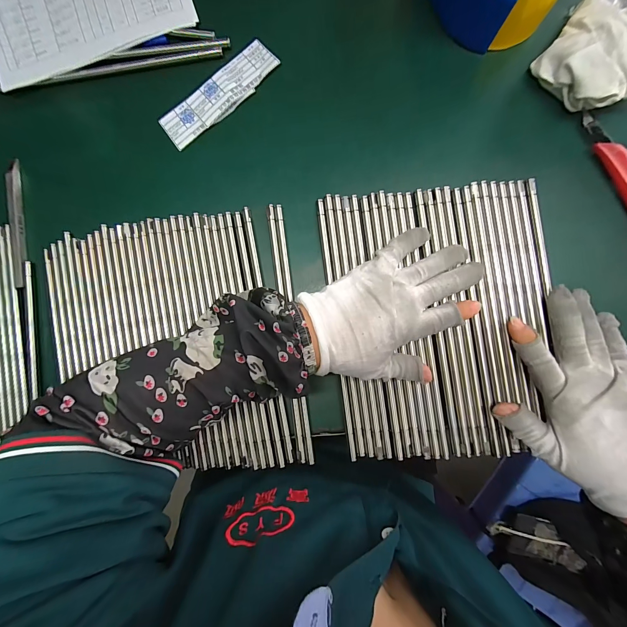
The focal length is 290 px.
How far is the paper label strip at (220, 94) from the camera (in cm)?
29.6
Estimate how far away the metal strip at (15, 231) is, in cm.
30.2
